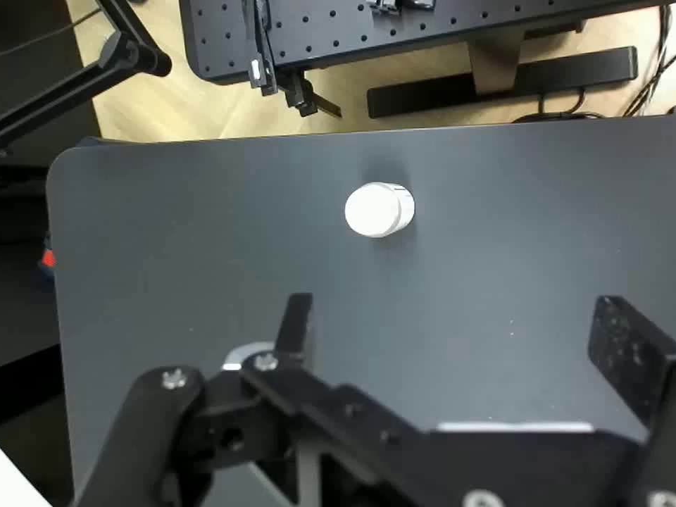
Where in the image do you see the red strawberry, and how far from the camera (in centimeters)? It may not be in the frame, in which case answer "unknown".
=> unknown
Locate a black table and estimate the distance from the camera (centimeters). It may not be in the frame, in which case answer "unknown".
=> (188, 232), 62.8 cm
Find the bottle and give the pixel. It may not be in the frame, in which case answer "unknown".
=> (377, 210)
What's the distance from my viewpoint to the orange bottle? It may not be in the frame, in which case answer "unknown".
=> unknown
